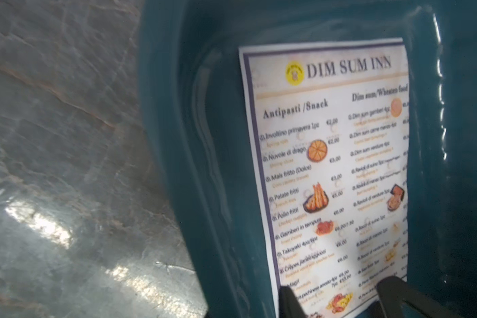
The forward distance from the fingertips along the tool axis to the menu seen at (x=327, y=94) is 0.08 metres.
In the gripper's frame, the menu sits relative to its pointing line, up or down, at 0.06 metres up.
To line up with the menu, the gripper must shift right.
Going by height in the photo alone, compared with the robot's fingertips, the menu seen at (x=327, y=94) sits higher.
